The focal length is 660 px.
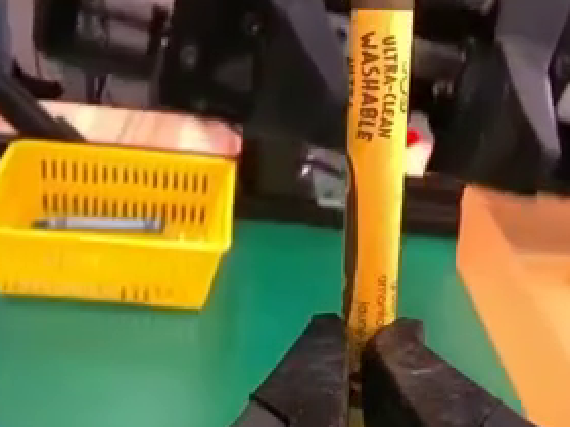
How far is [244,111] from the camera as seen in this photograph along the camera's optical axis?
0.17 m

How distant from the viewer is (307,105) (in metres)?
0.13

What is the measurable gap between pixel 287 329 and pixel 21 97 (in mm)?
257

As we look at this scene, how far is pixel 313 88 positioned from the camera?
124 mm

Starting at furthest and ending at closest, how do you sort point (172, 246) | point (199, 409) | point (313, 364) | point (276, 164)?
point (276, 164)
point (172, 246)
point (199, 409)
point (313, 364)

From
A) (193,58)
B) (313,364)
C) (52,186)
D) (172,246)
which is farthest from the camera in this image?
(52,186)

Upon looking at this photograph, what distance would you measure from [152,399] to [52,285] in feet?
0.34

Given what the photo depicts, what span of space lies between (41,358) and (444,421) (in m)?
0.34

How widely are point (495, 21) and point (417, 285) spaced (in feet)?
1.04

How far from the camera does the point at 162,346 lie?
39.2 centimetres

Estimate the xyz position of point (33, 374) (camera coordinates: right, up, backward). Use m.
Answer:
(-0.136, -0.088, -0.360)

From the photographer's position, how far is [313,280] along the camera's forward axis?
46.4 cm

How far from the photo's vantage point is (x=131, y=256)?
15.28 inches

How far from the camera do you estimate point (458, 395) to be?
76 millimetres

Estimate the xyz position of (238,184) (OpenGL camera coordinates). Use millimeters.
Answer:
(-37, 22, -529)

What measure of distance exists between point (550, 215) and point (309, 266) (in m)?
0.19

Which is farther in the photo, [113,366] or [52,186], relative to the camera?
[52,186]

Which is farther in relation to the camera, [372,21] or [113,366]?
[113,366]

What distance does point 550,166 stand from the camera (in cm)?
12.7

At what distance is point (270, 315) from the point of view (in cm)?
42.8

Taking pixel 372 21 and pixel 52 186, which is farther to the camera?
pixel 52 186

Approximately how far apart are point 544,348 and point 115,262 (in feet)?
0.81

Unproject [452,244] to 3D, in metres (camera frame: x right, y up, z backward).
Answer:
(0.134, -0.025, -0.527)
